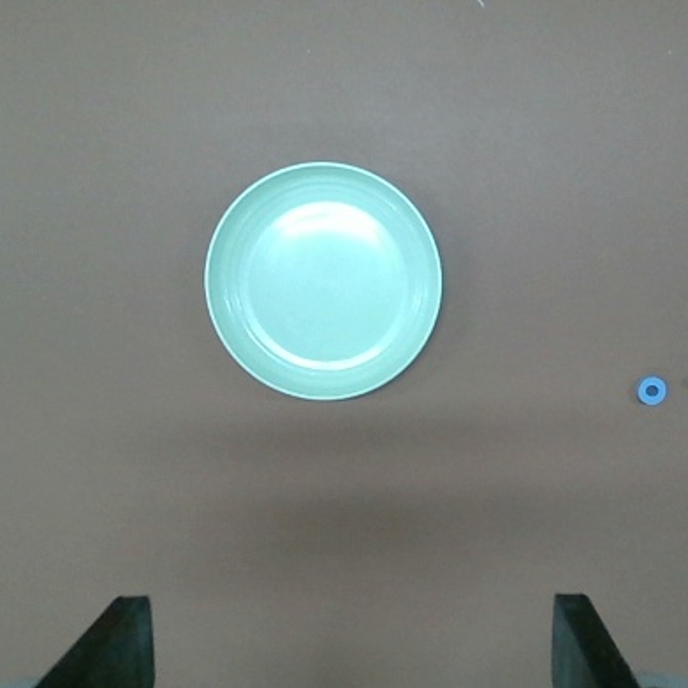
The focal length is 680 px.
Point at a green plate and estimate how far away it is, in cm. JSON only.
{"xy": [324, 284], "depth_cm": 58.8}
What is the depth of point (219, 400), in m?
0.605
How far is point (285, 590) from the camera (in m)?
0.629
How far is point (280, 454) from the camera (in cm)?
61.2
